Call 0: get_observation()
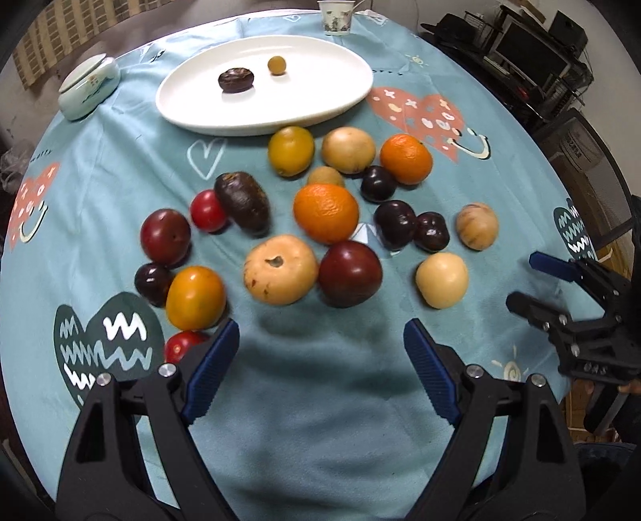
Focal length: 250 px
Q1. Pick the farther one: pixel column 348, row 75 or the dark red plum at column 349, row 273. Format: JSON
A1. {"value": "pixel column 348, row 75"}

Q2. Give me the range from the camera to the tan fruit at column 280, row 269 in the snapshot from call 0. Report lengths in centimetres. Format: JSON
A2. {"value_cm": 14}

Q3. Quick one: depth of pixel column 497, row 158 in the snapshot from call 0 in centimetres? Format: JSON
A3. {"value_cm": 24}

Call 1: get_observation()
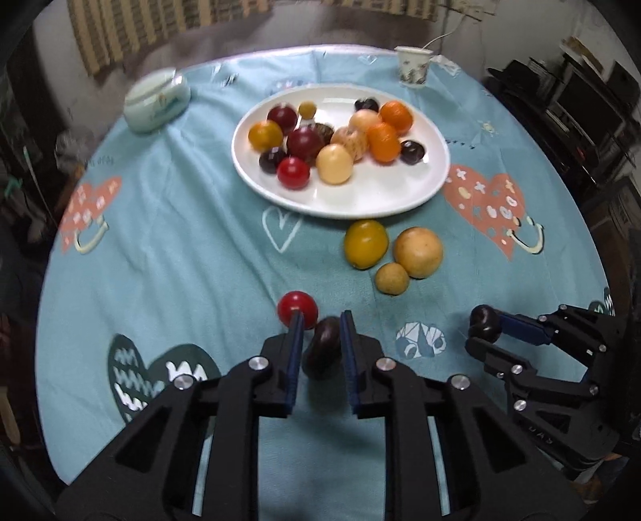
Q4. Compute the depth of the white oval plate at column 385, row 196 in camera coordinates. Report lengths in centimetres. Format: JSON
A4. {"value_cm": 25}

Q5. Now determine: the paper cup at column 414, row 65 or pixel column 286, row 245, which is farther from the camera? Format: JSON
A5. {"value": "paper cup at column 414, row 65"}

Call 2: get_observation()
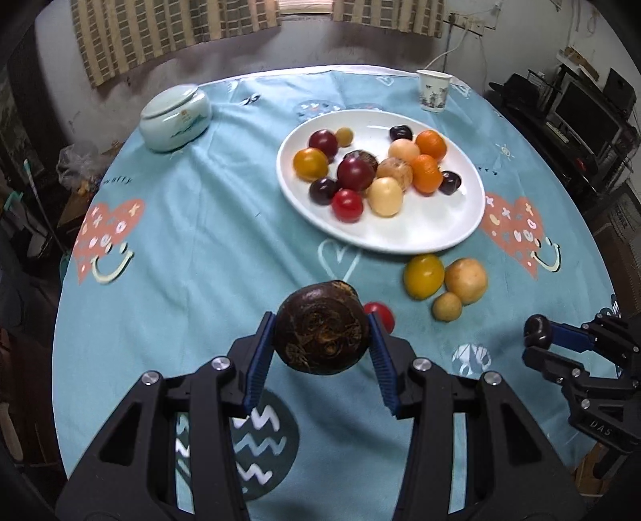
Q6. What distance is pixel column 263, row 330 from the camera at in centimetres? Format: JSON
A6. {"value_cm": 10}

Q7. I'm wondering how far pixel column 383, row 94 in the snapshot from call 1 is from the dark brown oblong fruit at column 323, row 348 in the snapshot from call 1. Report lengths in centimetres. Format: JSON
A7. {"value_cm": 35}

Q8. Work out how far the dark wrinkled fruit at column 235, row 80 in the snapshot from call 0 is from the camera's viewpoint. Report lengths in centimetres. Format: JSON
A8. {"value_cm": 22}

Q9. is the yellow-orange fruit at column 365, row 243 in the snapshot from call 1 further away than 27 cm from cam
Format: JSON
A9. {"value": false}

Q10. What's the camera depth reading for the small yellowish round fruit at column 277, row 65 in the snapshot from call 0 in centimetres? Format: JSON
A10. {"value_cm": 24}

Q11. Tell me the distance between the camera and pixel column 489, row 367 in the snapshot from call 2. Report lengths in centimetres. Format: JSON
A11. {"value_cm": 18}

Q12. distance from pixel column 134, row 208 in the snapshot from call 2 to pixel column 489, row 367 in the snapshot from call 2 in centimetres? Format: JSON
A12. {"value_cm": 47}

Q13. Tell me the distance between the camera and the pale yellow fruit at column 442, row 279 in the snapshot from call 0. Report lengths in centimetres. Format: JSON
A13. {"value_cm": 15}

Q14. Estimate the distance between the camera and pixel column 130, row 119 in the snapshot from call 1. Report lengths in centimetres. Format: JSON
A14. {"value_cm": 29}

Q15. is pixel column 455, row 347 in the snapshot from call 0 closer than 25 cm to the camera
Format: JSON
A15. {"value": true}

